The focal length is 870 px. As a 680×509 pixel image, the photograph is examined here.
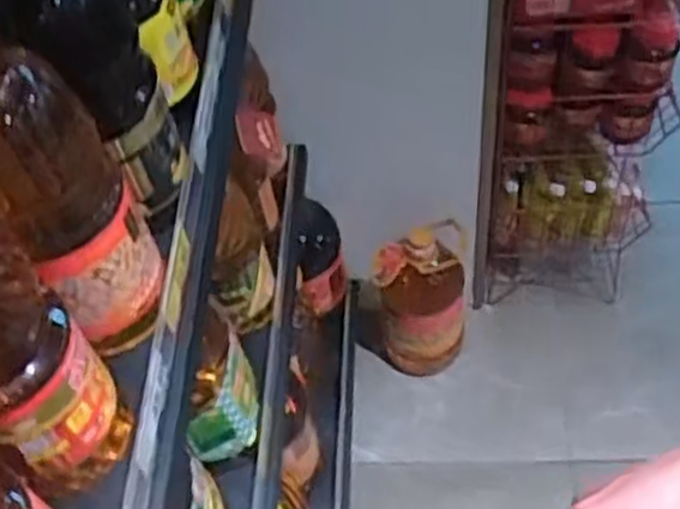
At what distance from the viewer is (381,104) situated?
136.4 centimetres

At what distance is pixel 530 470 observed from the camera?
1.500 m

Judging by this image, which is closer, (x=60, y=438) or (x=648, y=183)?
(x=60, y=438)

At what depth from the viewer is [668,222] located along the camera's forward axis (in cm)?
168.7

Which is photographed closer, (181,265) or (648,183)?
(181,265)

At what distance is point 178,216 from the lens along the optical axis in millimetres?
734

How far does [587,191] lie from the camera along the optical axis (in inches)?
57.08

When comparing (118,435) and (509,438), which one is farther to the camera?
(509,438)

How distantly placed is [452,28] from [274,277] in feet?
1.426

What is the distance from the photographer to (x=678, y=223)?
1690 mm

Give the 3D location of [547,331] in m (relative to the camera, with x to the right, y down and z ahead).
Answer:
(0.404, 0.149, 1.666)

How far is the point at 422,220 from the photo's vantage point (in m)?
1.521

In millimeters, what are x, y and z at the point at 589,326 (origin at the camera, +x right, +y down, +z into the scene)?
(487, 140, 1667)

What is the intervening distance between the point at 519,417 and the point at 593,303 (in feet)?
0.934

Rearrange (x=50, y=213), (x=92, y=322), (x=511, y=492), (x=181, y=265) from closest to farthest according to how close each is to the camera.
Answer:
(x=50, y=213) → (x=92, y=322) → (x=181, y=265) → (x=511, y=492)

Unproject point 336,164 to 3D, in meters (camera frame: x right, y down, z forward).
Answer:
(-0.005, -0.150, 1.460)

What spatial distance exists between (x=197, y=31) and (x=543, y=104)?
0.615m

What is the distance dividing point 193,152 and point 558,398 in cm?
102.2

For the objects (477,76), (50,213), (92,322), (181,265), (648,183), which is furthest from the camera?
(648,183)

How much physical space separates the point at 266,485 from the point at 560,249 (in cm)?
80.0

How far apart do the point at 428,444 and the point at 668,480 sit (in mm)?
1178

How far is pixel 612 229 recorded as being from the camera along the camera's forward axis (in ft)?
5.027

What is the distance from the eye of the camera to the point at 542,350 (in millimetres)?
1636
